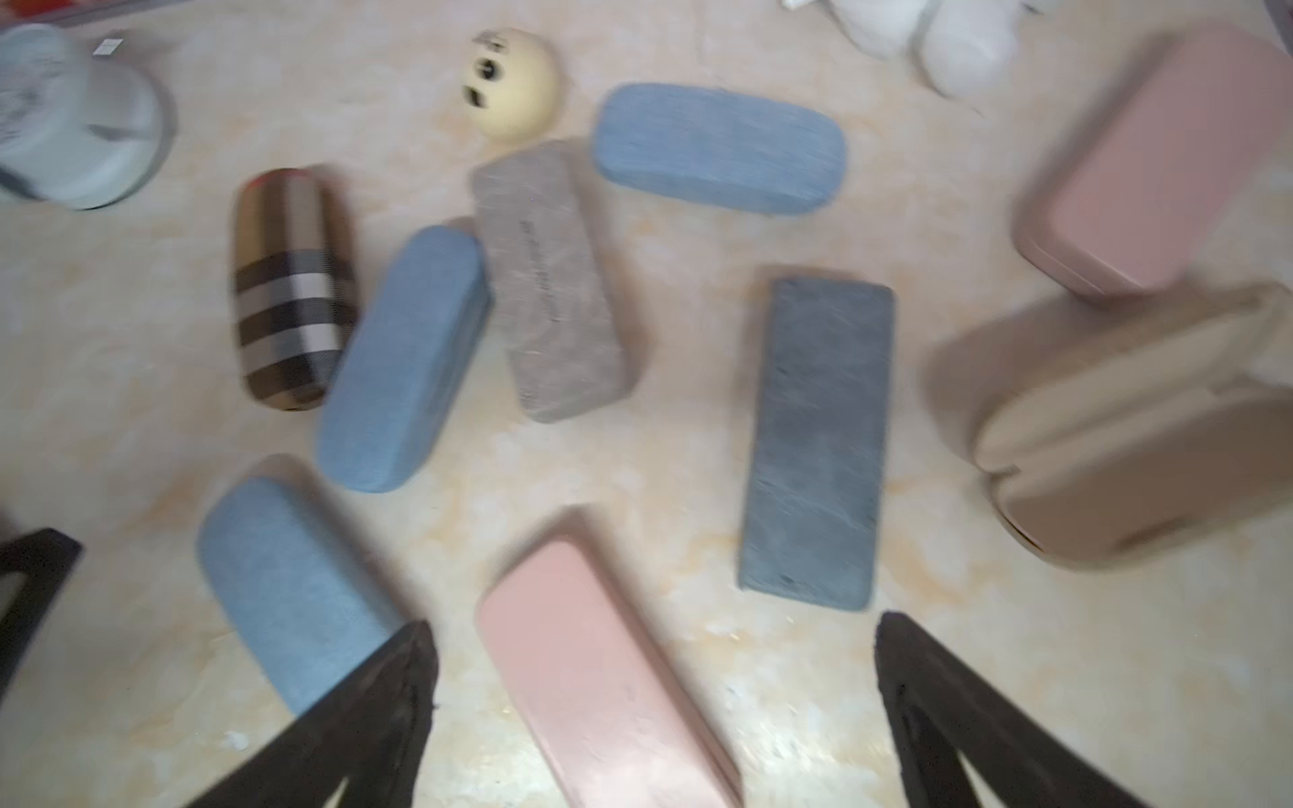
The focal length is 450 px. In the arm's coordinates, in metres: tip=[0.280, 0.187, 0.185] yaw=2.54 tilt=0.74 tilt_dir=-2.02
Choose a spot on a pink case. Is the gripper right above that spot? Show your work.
Pink case: pixel (593, 671)
Going straight down, the gripper lands at: (690, 578)
Gap right in the image ≈ -0.049 m
Gap up in the image ≈ -0.041 m
Image right, in the arm's axes = (cos(yaw), sin(yaw)) = (cos(2.54), sin(2.54)) = (-0.824, 0.566)
Image up, in the arm's axes = (-sin(yaw), cos(yaw)) = (-0.566, -0.824)
Move = gap right × image right + gap up × image up = -0.049 × (-0.824, 0.566) + (-0.041) × (-0.566, -0.824) = (0.064, 0.006) m
New position = tip + move = (0.280, 0.187) + (0.064, 0.006) = (0.344, 0.193) m
Length of the move = √(0.064² + 0.006²) = 0.064 m
Lined up (within 0.02 m)? 0.064 ≥ 0.02, so no
